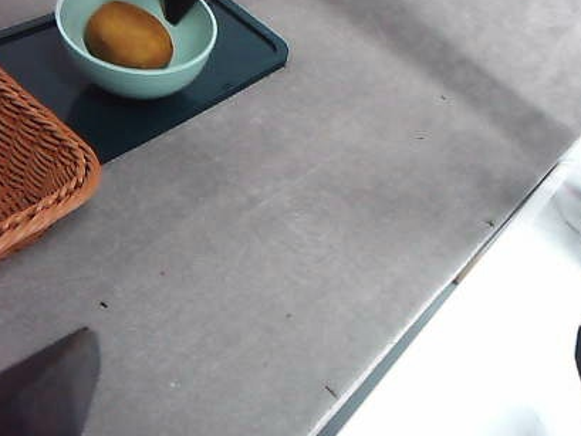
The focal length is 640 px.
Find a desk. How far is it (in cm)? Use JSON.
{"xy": [345, 129], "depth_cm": 59.5}
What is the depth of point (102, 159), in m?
0.498
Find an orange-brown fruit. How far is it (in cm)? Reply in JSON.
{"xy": [128, 33], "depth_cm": 51.8}
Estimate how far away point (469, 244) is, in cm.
54.2
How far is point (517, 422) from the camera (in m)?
0.444
